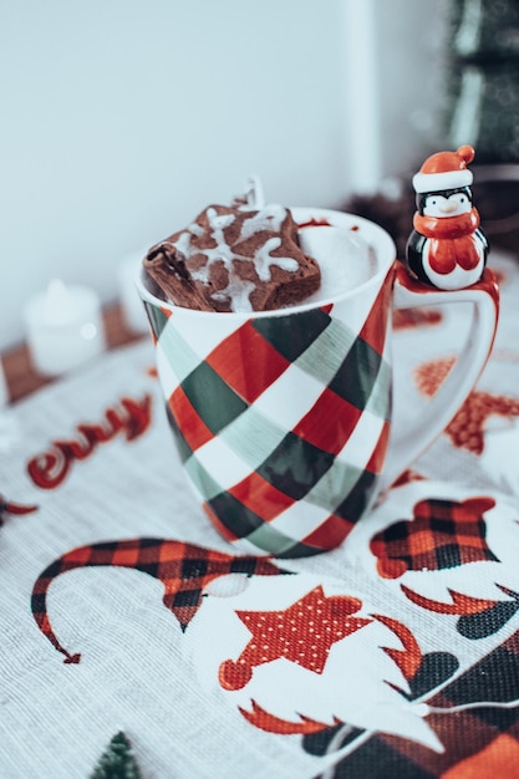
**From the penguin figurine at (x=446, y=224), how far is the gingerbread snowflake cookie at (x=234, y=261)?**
~7.5 cm

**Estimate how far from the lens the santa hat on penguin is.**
~42.7 cm

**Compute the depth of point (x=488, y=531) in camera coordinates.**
~47.1 cm

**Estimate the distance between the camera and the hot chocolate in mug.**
~42.6 cm

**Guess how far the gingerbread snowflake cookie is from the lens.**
~43.4 cm

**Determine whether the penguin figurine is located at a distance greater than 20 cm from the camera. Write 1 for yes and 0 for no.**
1

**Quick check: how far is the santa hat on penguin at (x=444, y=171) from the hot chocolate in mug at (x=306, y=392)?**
~9.0 cm

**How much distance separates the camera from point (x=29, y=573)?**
~47.9 cm

